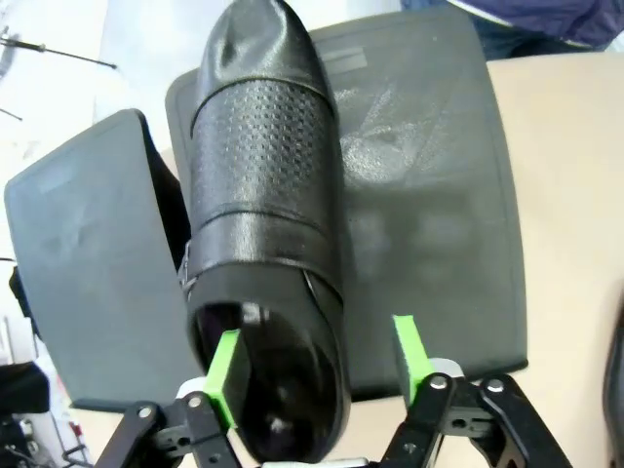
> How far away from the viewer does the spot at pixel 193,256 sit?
14.5 cm
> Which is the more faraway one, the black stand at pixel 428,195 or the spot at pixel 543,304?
the spot at pixel 543,304
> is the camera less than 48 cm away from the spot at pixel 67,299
yep
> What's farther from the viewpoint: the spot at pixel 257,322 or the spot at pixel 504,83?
the spot at pixel 504,83
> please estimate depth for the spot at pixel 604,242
25.1 cm
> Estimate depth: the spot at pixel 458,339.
21.5 cm
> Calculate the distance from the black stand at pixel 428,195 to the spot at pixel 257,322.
12.6 cm
